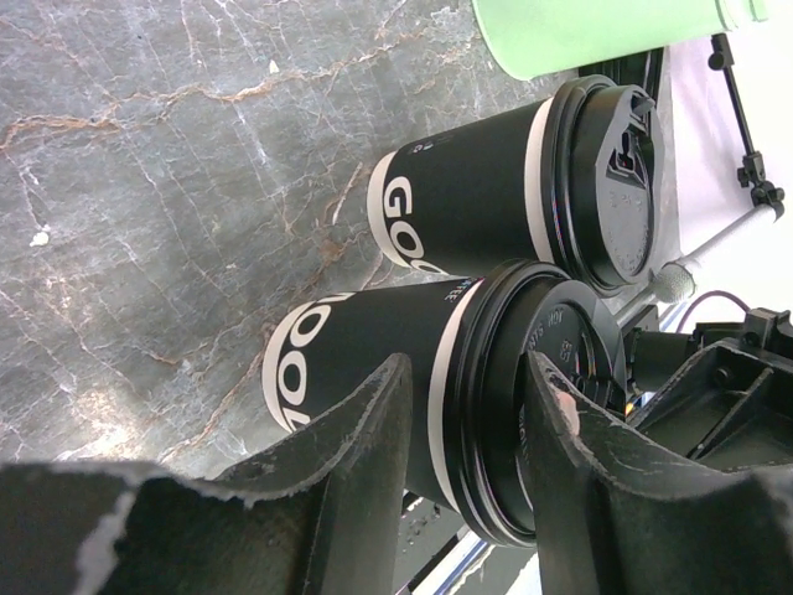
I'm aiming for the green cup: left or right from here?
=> right
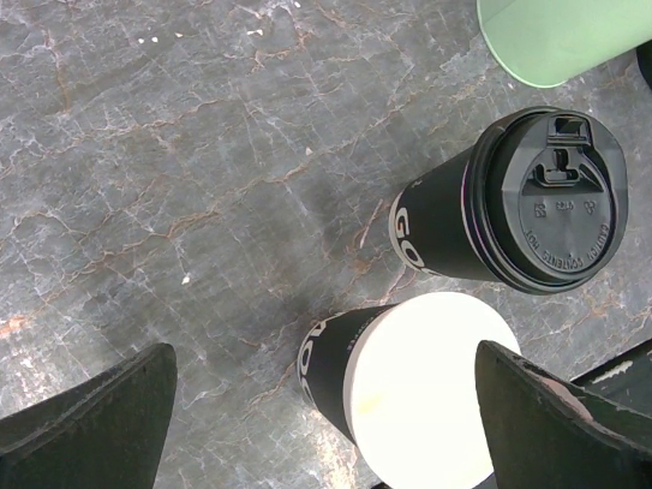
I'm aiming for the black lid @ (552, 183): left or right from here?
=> right
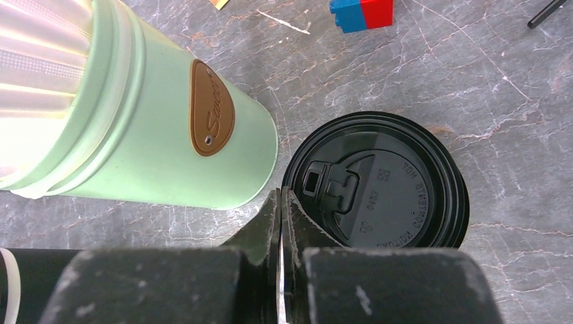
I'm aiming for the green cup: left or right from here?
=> left
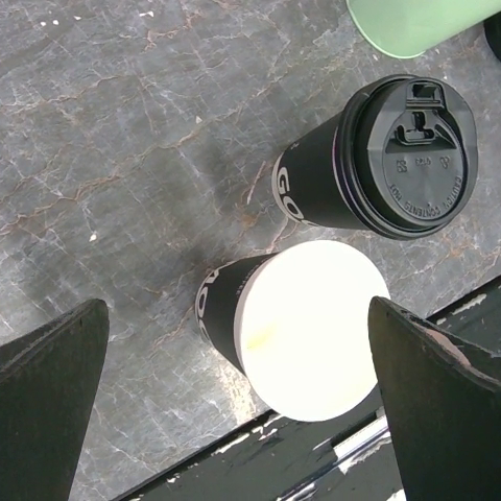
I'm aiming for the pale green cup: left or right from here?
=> right
